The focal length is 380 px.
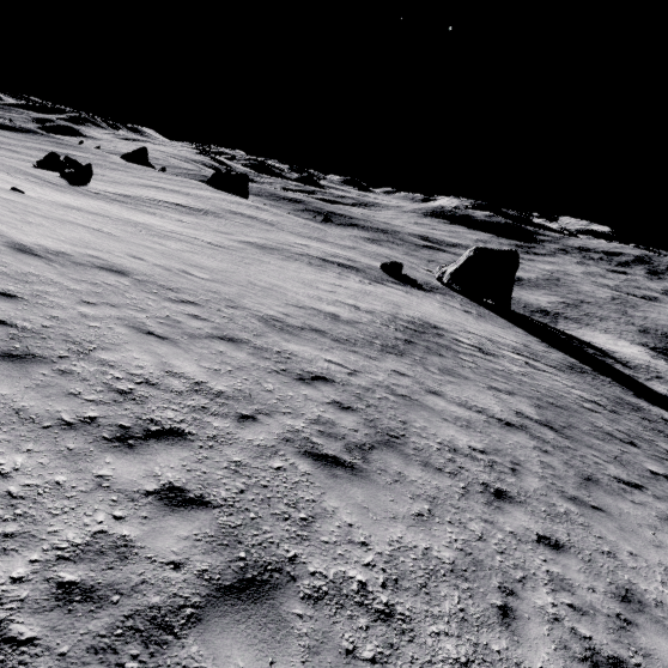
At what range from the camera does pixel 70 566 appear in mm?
2846

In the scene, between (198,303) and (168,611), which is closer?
(168,611)

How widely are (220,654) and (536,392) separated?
15695 mm

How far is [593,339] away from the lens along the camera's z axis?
78514 millimetres

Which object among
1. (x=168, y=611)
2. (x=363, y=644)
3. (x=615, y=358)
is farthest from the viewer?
(x=615, y=358)

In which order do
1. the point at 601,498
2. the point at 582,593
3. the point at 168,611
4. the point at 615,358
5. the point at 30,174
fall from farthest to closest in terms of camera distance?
the point at 615,358, the point at 30,174, the point at 601,498, the point at 582,593, the point at 168,611

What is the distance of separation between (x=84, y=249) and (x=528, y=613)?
12.8 meters

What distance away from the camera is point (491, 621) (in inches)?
170

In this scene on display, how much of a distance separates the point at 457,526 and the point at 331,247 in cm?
4070

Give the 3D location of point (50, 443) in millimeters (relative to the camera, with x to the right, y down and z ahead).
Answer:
(-2922, 1130, 3795)

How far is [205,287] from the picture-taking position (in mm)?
12086

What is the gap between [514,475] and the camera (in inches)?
316

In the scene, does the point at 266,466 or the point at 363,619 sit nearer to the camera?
the point at 363,619

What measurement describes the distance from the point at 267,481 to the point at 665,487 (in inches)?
487

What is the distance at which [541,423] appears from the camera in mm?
12108

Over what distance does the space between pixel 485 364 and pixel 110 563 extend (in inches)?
643

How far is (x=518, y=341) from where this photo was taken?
1116 inches

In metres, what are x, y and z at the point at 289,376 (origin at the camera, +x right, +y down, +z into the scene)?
(-0.95, 0.89, 7.94)

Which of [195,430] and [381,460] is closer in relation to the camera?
[195,430]

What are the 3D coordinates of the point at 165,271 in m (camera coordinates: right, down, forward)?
(-5.45, -2.02, 12.20)

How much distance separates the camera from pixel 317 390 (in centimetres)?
788

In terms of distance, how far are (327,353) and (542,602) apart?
686cm

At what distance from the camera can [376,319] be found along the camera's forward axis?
1777cm
